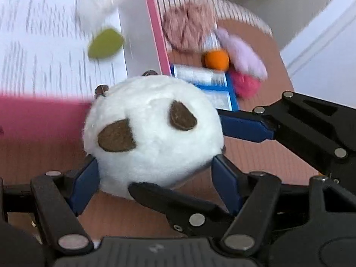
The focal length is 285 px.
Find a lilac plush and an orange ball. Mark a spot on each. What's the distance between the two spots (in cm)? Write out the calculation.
Lilac plush: pixel (242, 53), depth: about 44.0 cm
Orange ball: pixel (217, 60), depth: about 44.1 cm
Gap in the image plane: about 4.5 cm
Depth gap = 44.1 - 44.0 = 0.1 cm
Distance = sqrt(gap in the image plane^2 + depth gap^2) = sqrt(4.5^2 + 0.1^2) = 4.5 cm
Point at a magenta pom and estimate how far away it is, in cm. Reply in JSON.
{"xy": [247, 84], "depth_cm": 43.6}
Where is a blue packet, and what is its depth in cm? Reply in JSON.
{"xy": [205, 80], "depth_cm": 42.2}
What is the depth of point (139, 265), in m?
0.051
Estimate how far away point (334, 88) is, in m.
1.119
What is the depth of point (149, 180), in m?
0.145
